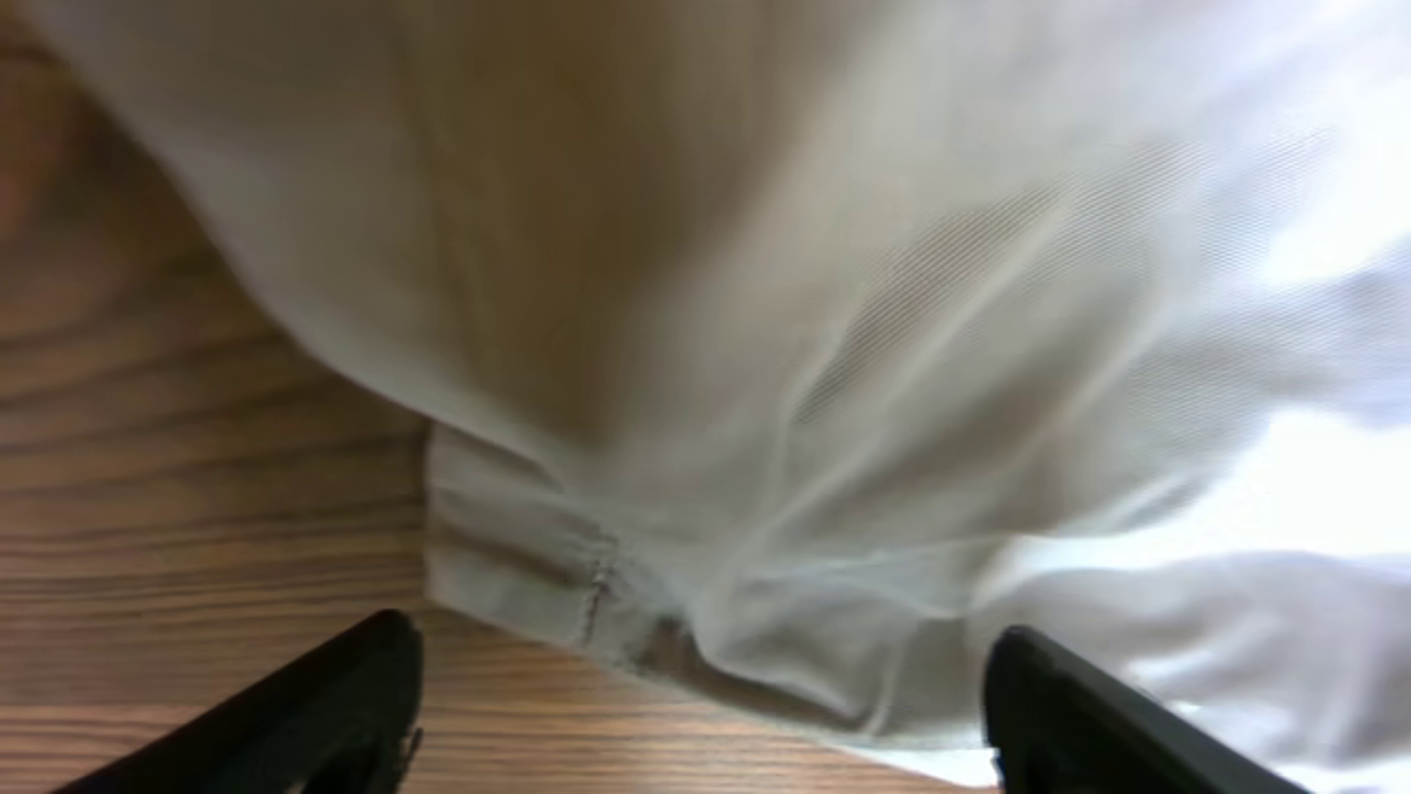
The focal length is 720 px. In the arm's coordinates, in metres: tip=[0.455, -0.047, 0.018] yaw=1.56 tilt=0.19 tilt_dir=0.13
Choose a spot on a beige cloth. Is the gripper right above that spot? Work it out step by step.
Beige cloth: pixel (845, 298)
Where the gripper would land: (699, 527)
Error right in the image ≈ 0.018 m
Error up in the image ≈ 0.041 m
Image right, in the arm's axes = (cos(yaw), sin(yaw)) = (cos(1.56), sin(1.56)) = (0.011, 1.000)
Image up, in the arm's axes = (-sin(yaw), cos(yaw)) = (-1.000, 0.011)
Move = error right * image right + error up * image up = 0.018 * (0.011, 1.000) + 0.041 * (-1.000, 0.011) = (-0.041, 0.018) m
New position = tip + move = (0.455, -0.047) + (-0.041, 0.018) = (0.414, -0.029) m
Distance to move = sqrt((-0.041)^2 + 0.018^2) = 0.045 m
Lined up (within 0.02 m)? 0.045 >= 0.02, so no
